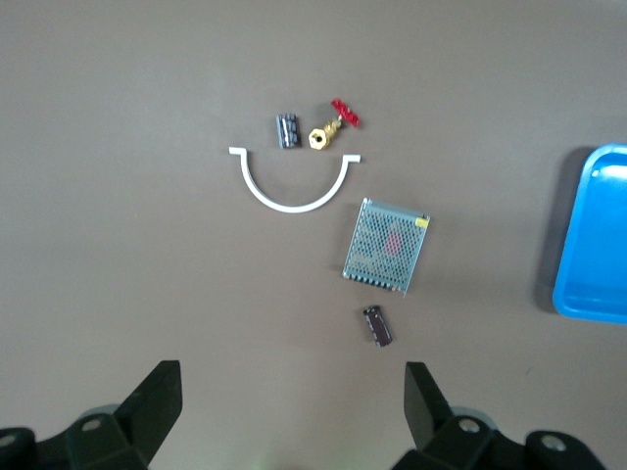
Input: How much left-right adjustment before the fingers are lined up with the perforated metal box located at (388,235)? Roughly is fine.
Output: Right 12 centimetres
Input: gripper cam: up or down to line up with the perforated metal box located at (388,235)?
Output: Up
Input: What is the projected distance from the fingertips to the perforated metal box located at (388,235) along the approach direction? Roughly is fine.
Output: Around 42 centimetres
